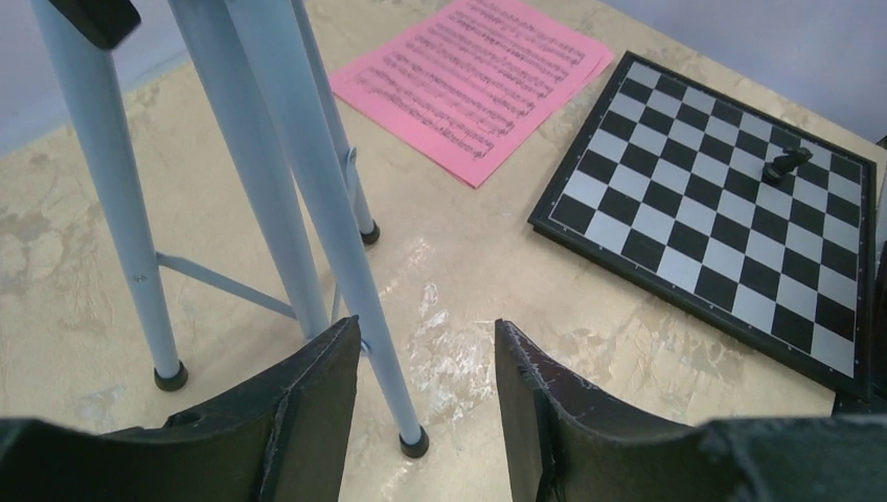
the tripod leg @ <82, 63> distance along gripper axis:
4.0 centimetres
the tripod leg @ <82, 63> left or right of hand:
left
